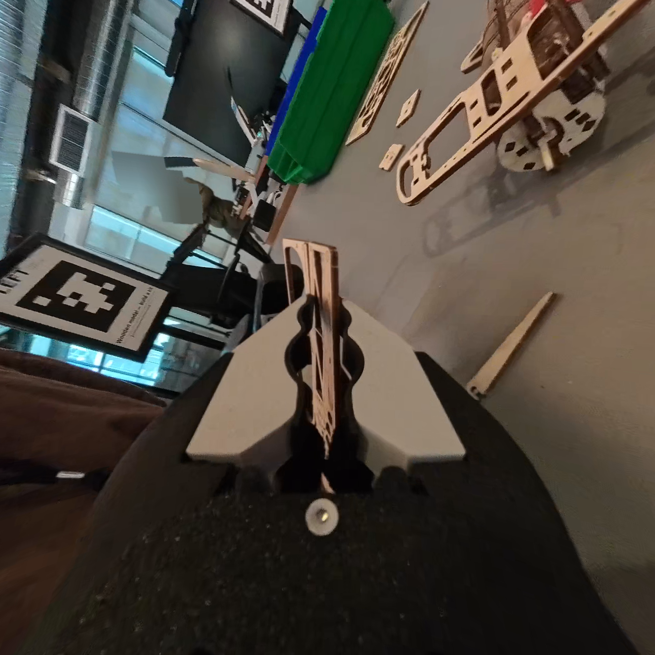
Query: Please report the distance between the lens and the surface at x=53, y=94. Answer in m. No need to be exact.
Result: 3.31 m
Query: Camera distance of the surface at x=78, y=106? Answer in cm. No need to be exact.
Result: 335 cm
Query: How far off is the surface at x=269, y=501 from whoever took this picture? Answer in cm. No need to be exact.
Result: 5 cm
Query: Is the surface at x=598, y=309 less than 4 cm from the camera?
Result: Nope
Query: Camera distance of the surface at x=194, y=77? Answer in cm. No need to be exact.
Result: 297 cm
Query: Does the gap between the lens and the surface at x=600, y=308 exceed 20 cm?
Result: Nope
